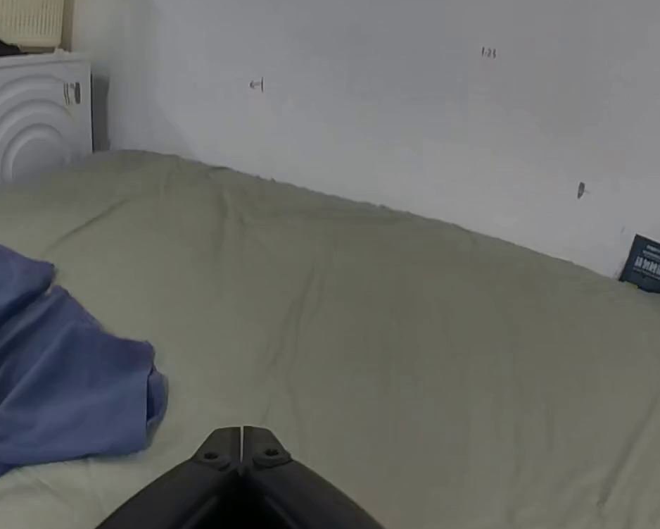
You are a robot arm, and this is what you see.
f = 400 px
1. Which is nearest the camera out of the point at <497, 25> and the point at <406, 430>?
the point at <406, 430>
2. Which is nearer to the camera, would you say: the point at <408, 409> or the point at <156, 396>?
the point at <156, 396>
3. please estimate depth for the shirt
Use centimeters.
32.1 cm
